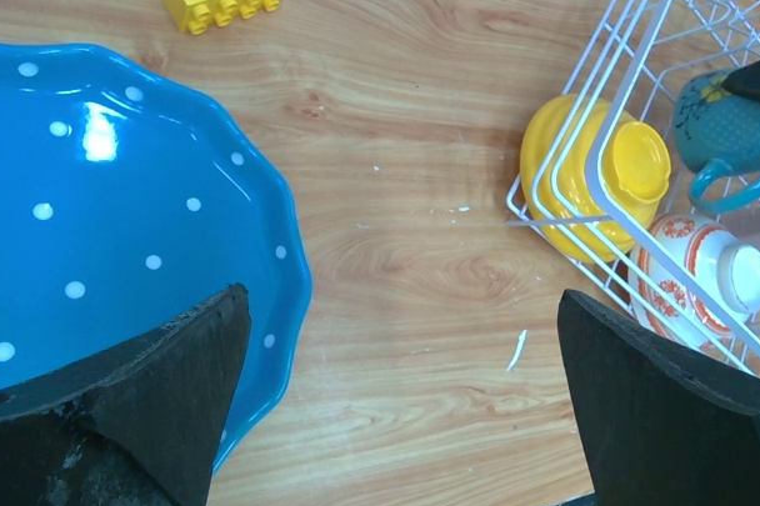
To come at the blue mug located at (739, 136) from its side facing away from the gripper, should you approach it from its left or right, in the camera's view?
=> right
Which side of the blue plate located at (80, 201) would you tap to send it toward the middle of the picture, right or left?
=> left
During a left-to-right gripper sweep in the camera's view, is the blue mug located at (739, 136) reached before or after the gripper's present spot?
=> after
